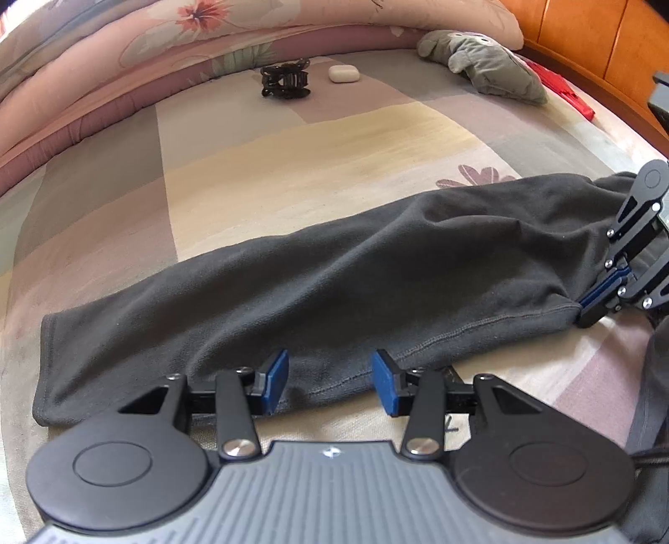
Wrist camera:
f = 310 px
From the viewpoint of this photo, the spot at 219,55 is 0.408 meters away.
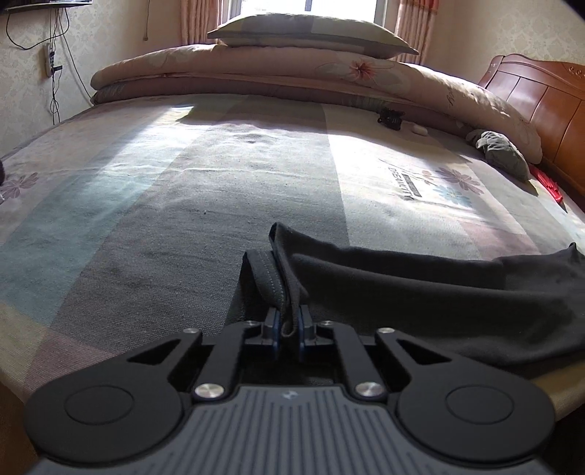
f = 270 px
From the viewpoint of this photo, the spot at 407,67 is 0.704 meters away.
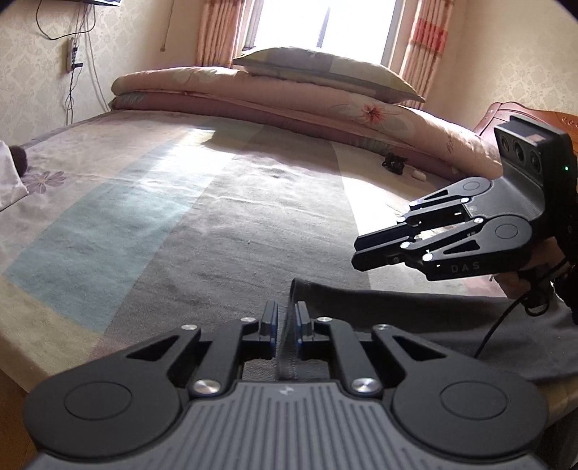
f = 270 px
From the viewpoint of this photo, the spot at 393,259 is 0.202 meters away.
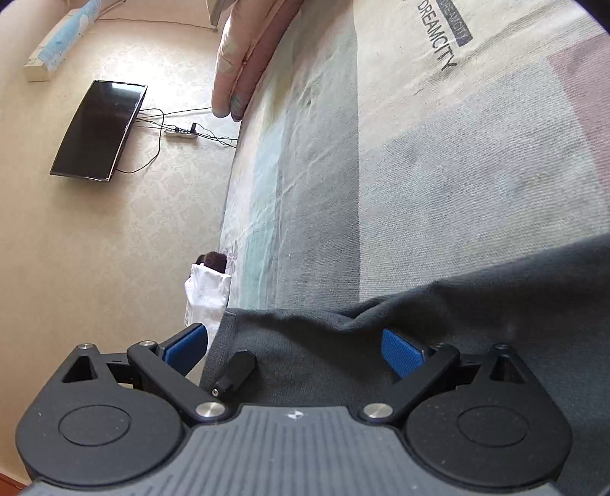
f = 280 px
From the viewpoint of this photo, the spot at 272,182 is 0.473 meters away.
